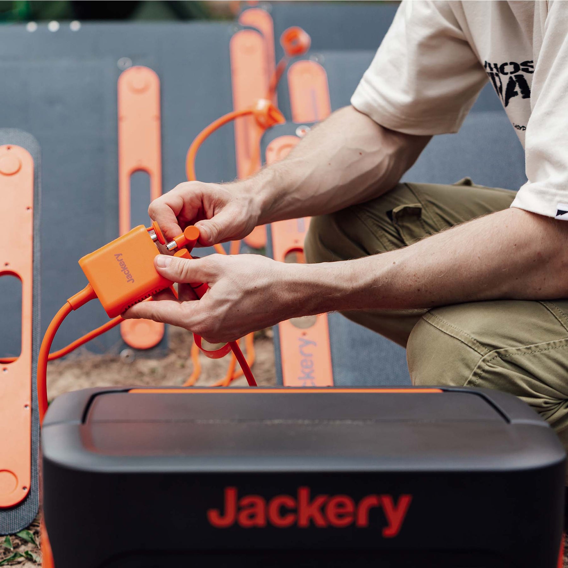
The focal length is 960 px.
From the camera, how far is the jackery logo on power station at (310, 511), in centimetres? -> 83.5 cm
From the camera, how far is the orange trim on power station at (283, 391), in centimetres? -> 92.1 cm
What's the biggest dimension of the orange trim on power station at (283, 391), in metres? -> 0.302 m
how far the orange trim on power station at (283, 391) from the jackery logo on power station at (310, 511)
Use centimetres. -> 13.0 cm
